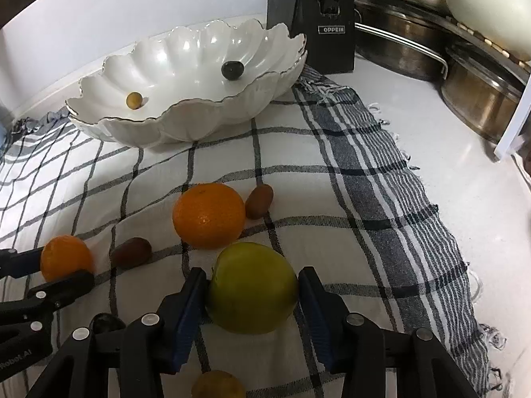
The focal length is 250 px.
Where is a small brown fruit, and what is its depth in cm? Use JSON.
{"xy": [258, 202], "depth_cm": 17.0}
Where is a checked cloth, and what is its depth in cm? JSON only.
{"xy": [351, 211], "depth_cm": 17.1}
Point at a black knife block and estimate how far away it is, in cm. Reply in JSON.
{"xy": [313, 3], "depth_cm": 22.1}
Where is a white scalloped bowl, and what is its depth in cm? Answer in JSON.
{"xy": [189, 100], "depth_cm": 14.8}
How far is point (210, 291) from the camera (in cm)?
11.3
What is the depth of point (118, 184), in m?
0.210
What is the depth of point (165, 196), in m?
0.193
